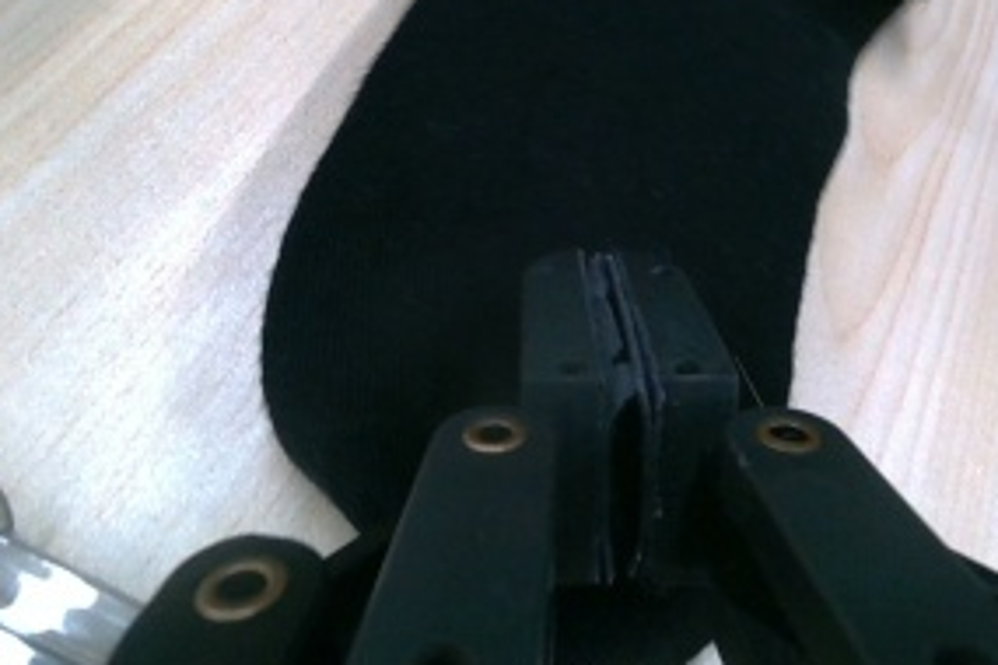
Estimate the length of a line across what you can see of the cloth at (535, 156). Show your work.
Physical span ≈ 8.1 cm
Edge pixels: (363, 87), (802, 263)
Apparent span = √((802 − 363)² + (263 − 87)²) = 473 px
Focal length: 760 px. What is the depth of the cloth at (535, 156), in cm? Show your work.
Distance = focal length × physical span / apparent span = 760 × 8.1 / 473 = 13.0 cm
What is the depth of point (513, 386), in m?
0.09
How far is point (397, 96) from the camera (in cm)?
12.4
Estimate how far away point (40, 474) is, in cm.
8.8
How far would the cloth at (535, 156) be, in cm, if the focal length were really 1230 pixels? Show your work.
Distance = focal length × physical span / apparent span = 1230 × 8.1 / 473 = 21.1 cm
